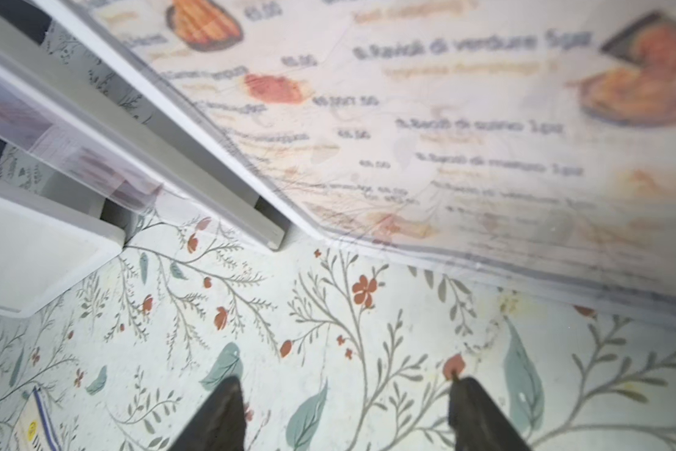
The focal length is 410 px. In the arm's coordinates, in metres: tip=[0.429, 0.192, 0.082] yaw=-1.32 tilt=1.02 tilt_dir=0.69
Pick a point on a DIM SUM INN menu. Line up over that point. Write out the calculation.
DIM SUM INN menu: pixel (548, 43)
Spot straight below the gripper: (466, 388)
Error right in the picture ≈ 0.056 m
Error up in the picture ≈ 0.050 m
Picture right, in the arm's axes = (cos(yaw), sin(yaw)) = (cos(-1.32), sin(-1.32)) = (0.248, -0.969)
Picture up, in the arm's axes = (-sin(yaw), cos(yaw)) = (0.969, 0.248)
Move = error right × picture right + error up × picture up = 0.056 × (0.248, -0.969) + 0.050 × (0.969, 0.248) = (0.062, -0.042) m
Goal = tip + move = (0.429, 0.192) + (0.062, -0.042) = (0.491, 0.150) m
Length of the move = √(0.062² + (-0.042)²) = 0.075 m
Lined up before moving (within 0.02 m)? 0.075 ≥ 0.02, so no
